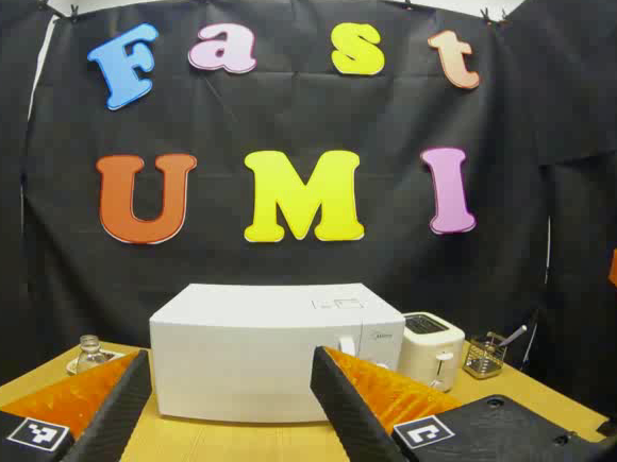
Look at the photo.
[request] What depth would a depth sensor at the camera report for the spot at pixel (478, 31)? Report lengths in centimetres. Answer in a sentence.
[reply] Looking through the camera, the spot at pixel (478, 31) is about 96.0 cm away.
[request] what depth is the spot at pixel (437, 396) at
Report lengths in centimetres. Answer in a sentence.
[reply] The distance from the camera to the spot at pixel (437, 396) is 10.3 cm.
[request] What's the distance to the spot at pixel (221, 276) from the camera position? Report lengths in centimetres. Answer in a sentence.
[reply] Looking through the camera, the spot at pixel (221, 276) is about 90.1 cm away.
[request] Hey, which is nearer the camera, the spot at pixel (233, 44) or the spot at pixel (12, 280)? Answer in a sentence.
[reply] Comparing the spot at pixel (233, 44) with the spot at pixel (12, 280), the nearer to the camera is the spot at pixel (12, 280).
